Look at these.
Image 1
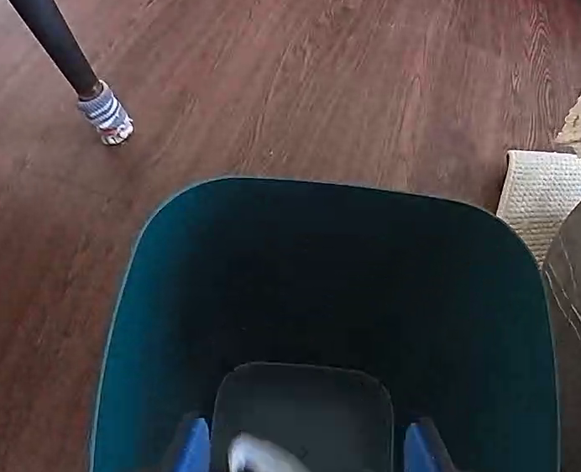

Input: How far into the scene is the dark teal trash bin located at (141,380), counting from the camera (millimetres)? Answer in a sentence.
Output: It's 274mm away.
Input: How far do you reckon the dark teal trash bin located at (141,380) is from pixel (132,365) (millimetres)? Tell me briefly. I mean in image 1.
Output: approx 19mm
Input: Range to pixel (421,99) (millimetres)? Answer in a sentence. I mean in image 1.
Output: The depth is 728mm.
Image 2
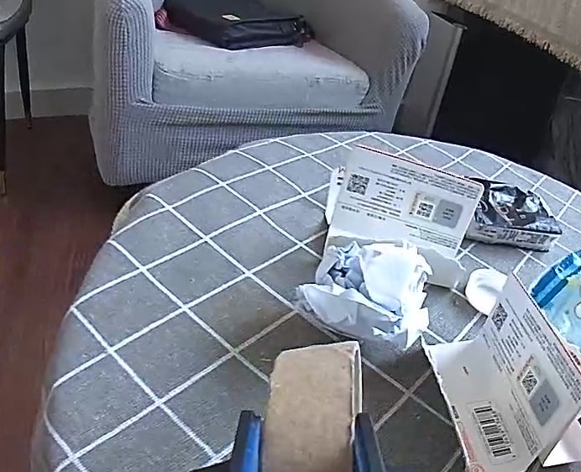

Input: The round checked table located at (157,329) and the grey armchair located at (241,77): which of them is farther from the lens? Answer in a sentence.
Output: The grey armchair is more distant.
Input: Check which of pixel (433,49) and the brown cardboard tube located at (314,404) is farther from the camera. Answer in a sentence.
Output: That's pixel (433,49).
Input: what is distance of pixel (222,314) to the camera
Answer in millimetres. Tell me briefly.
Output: Depth: 228mm.
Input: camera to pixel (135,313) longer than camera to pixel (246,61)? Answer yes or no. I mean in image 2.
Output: no
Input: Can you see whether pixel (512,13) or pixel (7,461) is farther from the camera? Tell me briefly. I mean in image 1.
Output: pixel (512,13)
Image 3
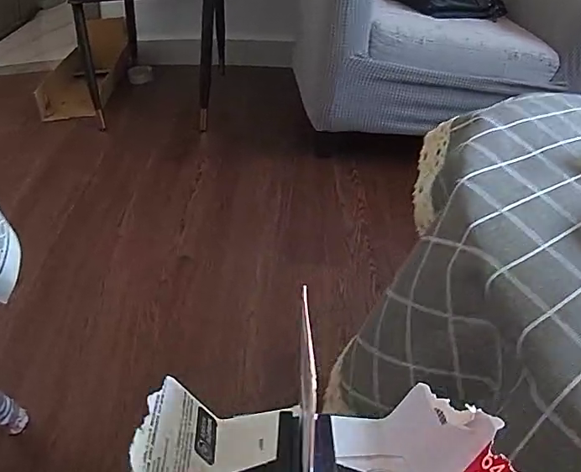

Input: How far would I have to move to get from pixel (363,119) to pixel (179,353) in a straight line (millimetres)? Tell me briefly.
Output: Best guess: 664mm.
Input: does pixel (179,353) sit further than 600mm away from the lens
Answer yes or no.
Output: yes
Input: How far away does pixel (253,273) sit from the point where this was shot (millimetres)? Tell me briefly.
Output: Around 969mm.
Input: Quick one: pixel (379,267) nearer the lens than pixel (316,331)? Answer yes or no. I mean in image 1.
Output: yes
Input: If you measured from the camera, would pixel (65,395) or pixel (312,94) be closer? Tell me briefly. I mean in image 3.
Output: Looks like pixel (65,395).
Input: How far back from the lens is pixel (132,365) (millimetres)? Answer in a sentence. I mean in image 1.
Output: Pixel (132,365) sits about 260mm away.
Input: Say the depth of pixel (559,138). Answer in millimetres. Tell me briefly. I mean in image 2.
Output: 1638mm from the camera.
